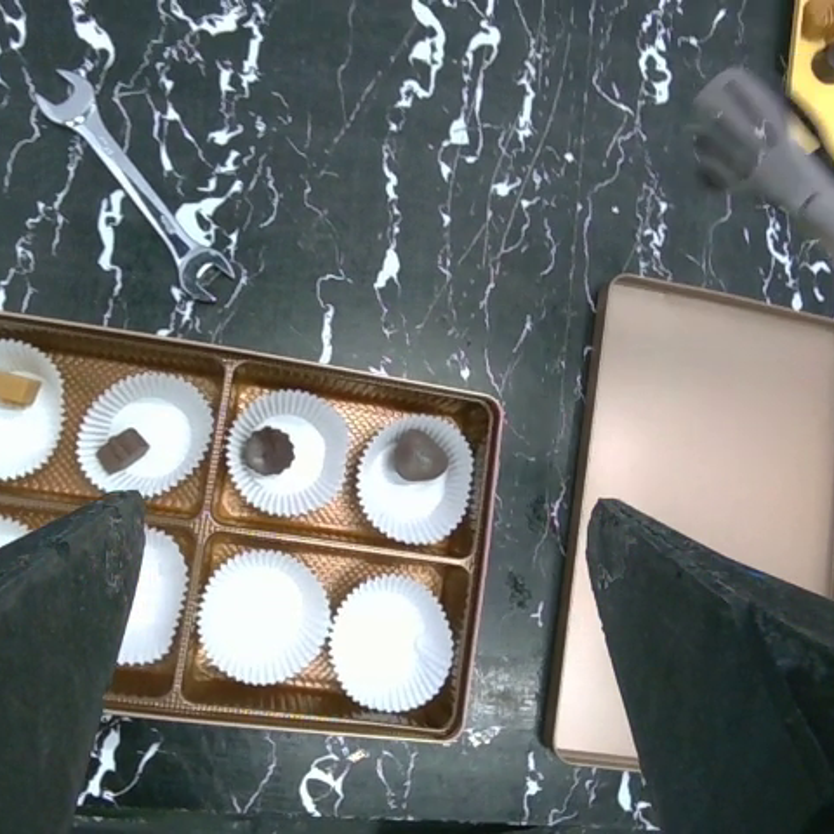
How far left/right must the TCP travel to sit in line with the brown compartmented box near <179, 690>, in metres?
0.102 m to the left

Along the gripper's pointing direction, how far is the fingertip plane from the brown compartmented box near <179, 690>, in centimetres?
6.5 cm

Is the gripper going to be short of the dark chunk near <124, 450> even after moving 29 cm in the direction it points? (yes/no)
no

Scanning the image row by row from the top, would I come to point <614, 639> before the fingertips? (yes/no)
no

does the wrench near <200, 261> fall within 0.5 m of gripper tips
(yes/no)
yes

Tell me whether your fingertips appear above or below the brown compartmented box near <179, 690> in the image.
above

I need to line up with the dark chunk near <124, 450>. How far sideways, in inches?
5.6 in to the left

